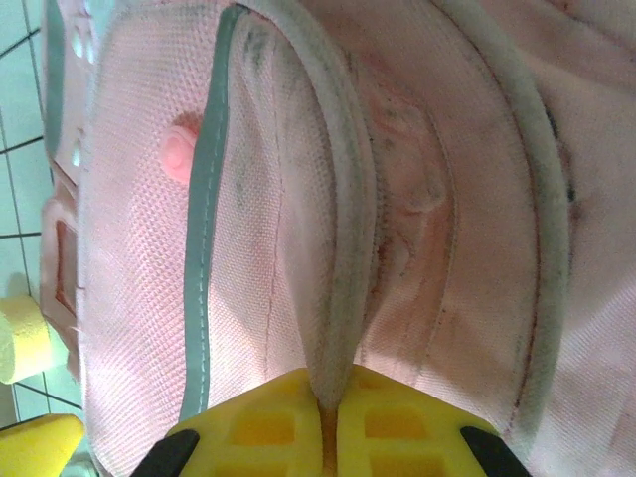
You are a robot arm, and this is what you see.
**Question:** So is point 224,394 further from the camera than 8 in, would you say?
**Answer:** No

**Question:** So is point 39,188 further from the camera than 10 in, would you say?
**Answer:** Yes

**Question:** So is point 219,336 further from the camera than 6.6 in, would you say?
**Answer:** No

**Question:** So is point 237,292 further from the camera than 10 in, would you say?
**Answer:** No

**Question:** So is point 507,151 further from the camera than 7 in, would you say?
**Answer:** No

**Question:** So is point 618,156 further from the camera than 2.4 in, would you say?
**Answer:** Yes

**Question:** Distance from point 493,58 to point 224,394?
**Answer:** 4.7 in

